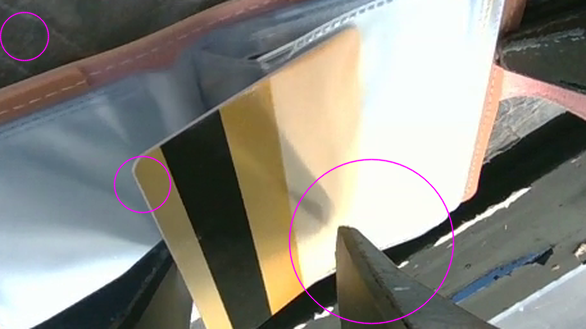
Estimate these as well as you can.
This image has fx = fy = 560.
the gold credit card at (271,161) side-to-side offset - Right: 0.2 centimeters.
